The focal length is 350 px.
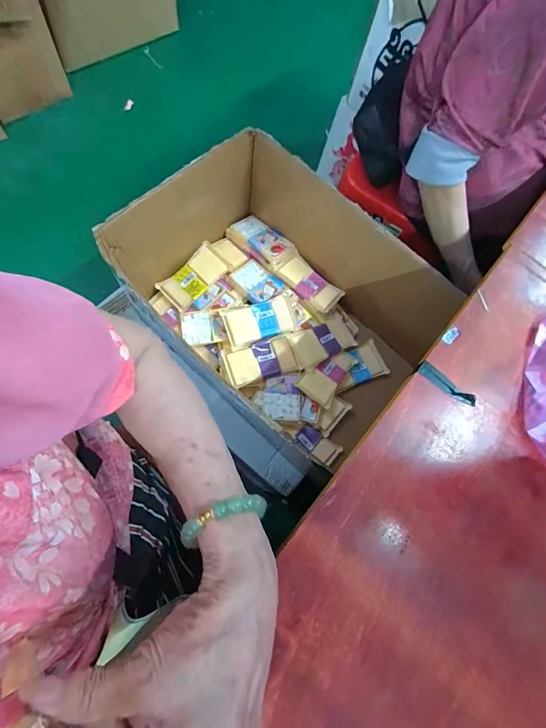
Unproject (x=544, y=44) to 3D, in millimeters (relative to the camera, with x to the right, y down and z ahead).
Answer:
(279, -328, 363)

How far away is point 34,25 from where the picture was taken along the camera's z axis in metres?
1.092

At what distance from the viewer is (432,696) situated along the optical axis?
10.72 inches

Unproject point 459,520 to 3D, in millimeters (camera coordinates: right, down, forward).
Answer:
(171, 143, 323)

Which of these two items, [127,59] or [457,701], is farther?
[127,59]

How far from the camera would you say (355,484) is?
0.318m

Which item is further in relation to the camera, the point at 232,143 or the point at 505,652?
the point at 232,143

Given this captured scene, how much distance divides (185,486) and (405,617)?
0.709 ft

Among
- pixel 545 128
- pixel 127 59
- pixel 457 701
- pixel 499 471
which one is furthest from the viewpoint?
pixel 127 59

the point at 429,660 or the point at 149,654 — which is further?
the point at 429,660

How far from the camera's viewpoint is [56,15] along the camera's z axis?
1.127 metres

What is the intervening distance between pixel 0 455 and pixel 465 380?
0.385m

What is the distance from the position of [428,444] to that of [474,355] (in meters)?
0.117

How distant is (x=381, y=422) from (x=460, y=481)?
0.302 ft

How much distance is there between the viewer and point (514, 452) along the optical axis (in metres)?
0.352

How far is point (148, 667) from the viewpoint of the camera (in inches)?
6.65

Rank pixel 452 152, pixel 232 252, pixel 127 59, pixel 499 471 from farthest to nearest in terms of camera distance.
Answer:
pixel 127 59 > pixel 232 252 > pixel 452 152 > pixel 499 471

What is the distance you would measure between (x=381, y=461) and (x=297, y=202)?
535mm

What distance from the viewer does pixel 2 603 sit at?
0.185m

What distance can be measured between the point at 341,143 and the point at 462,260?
0.798m

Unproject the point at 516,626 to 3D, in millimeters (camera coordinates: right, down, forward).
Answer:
(205, 222, 299)

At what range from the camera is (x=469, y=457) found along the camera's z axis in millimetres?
342

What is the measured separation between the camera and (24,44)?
3.688 ft
